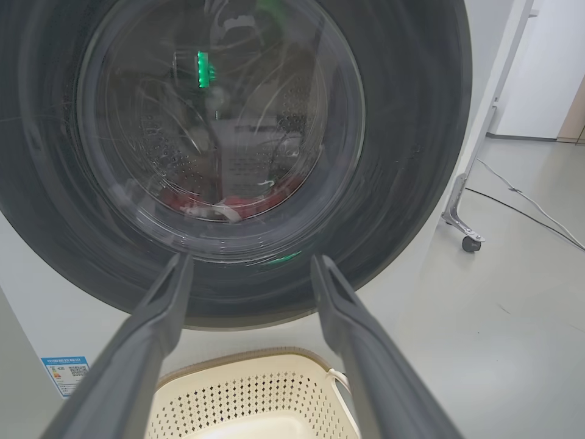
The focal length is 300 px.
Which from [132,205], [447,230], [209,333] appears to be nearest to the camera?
[132,205]

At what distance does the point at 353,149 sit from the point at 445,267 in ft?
2.60

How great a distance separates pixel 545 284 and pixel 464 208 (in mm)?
539

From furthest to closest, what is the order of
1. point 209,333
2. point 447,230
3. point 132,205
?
point 447,230 > point 209,333 > point 132,205

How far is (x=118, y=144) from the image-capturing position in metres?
0.31

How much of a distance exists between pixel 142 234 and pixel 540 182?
2.25 m

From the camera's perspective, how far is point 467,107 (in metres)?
0.29

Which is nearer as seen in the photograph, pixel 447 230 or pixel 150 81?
pixel 150 81

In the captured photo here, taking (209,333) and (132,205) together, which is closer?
(132,205)

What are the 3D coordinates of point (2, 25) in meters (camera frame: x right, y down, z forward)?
(-0.224, -0.154, 0.202)

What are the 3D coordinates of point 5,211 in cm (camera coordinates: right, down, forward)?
(-27.9, -0.9, 25.2)

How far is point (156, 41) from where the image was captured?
27.7cm

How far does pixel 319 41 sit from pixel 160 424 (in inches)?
19.98

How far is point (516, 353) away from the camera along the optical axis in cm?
69.3

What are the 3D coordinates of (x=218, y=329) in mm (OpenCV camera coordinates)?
(-94, 141, 362)

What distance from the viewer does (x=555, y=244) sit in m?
1.21

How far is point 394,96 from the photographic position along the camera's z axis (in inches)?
11.77

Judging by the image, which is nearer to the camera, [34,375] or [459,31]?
[459,31]

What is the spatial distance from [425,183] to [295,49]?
192 mm

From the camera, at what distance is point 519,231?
1.27 m

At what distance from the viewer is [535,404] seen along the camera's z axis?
58.1 centimetres

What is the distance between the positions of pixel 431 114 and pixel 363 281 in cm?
19.2

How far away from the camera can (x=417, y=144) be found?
31.6 centimetres
